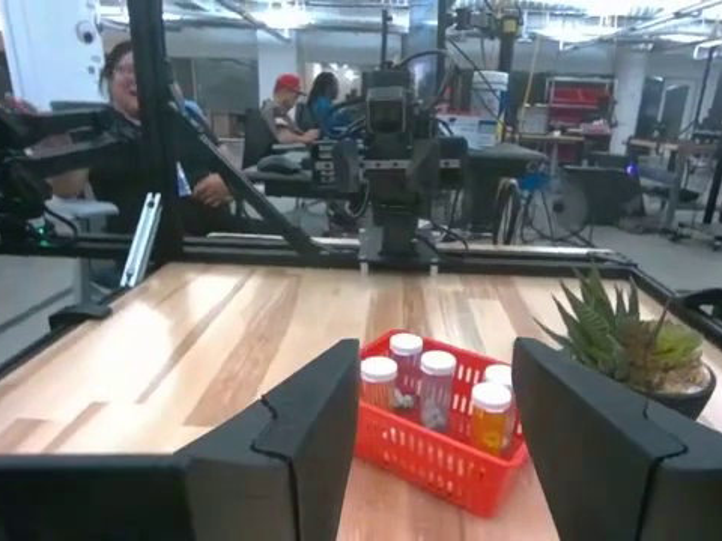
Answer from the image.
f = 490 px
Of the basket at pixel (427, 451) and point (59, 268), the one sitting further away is point (59, 268).
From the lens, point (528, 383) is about 4 inches away.
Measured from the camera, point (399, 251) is 30 inches away.
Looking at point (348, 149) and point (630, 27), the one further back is point (630, 27).
